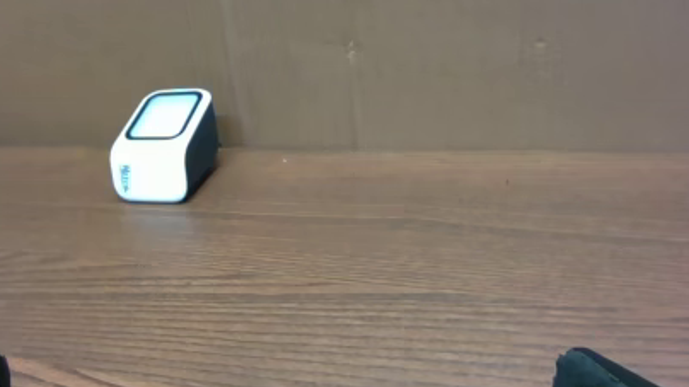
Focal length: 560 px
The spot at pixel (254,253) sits 47 cm from the camera.
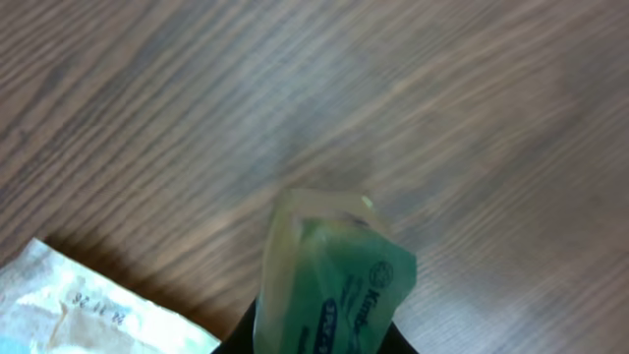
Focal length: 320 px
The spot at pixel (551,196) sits 19 cm from the camera.
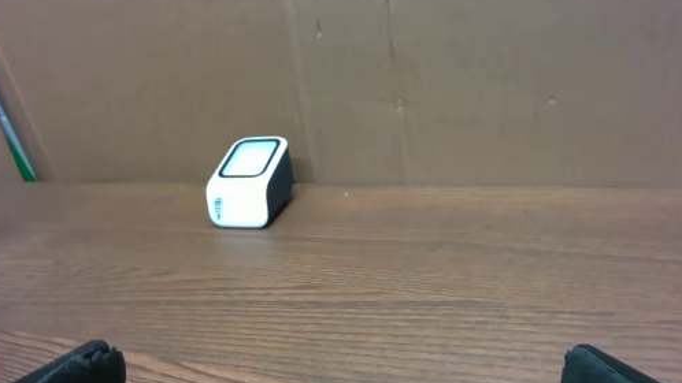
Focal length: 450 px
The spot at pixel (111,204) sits 75 cm from the camera.
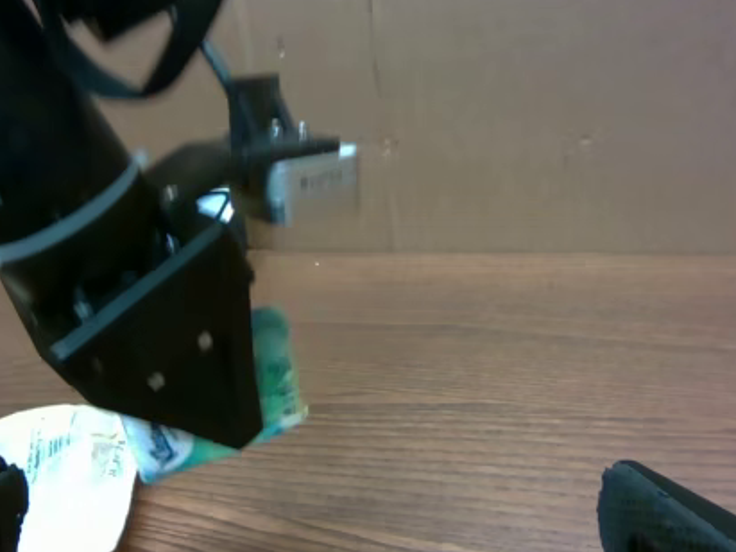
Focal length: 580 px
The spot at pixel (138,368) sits 17 cm from the camera.
